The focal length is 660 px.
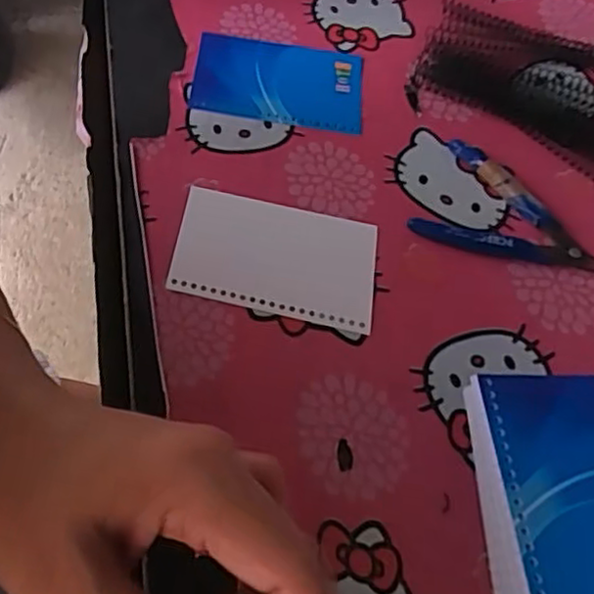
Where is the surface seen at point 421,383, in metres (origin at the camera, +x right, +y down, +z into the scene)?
(0.070, 0.047, 0.430)

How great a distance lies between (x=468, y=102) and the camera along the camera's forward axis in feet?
1.742

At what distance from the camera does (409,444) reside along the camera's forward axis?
412mm

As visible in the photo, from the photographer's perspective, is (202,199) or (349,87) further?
(349,87)

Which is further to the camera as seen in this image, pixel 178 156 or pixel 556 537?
pixel 178 156

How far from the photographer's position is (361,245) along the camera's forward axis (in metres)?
0.457

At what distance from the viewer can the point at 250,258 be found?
43.4 cm

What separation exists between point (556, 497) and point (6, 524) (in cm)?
26.5

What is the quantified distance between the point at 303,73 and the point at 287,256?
0.167m

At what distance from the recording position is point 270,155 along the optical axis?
1.559 ft

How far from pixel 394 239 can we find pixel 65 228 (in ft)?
3.570

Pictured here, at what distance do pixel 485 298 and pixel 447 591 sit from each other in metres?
0.175

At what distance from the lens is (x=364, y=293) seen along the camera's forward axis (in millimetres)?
444

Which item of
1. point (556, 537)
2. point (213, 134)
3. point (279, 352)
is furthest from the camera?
point (213, 134)

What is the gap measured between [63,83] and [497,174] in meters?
1.361

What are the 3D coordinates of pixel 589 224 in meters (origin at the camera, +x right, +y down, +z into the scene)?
(0.200, -0.057, 0.507)

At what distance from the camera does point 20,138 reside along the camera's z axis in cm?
147.3

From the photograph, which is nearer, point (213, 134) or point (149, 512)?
point (149, 512)

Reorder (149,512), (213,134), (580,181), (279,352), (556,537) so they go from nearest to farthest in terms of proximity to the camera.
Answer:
(149,512) → (556,537) → (279,352) → (213,134) → (580,181)

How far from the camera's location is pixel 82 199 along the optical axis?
1403mm

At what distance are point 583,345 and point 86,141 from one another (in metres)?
0.365

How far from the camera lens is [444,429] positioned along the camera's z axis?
0.421 m

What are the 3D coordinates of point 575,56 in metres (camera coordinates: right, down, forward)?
(0.227, -0.205, 0.575)
